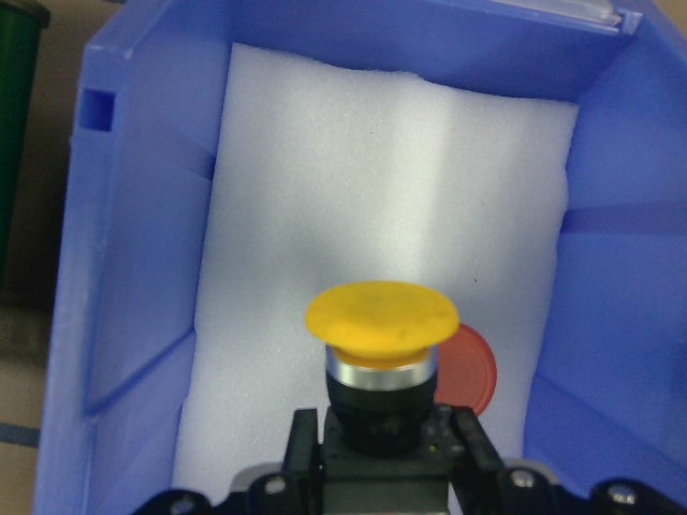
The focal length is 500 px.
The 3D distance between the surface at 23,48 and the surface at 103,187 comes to 11.4 centimeters.
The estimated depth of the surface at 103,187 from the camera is 12.8 centimeters.
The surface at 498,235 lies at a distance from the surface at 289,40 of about 13.6 centimeters.
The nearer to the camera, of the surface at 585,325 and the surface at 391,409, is the surface at 391,409.
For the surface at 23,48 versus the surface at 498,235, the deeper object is the surface at 498,235.
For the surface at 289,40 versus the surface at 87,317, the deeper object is the surface at 289,40.
